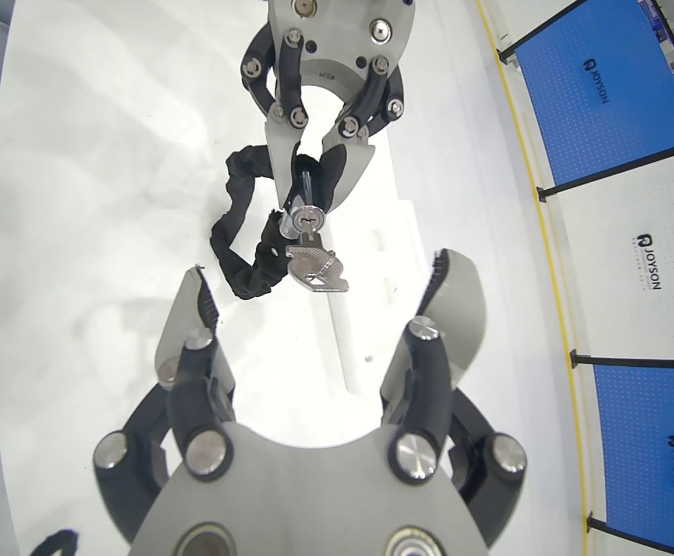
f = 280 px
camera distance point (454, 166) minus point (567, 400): -0.48 metres
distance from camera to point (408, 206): 0.54 metres
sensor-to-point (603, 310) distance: 2.38 metres
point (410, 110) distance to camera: 1.67 metres
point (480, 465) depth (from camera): 0.08 metres
